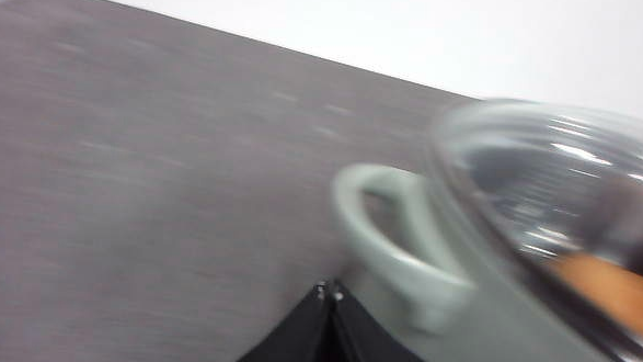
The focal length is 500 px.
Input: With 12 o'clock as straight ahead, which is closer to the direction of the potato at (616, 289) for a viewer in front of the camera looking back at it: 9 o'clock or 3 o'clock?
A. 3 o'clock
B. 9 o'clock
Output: B.
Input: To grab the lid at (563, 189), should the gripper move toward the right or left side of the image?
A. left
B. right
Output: B.
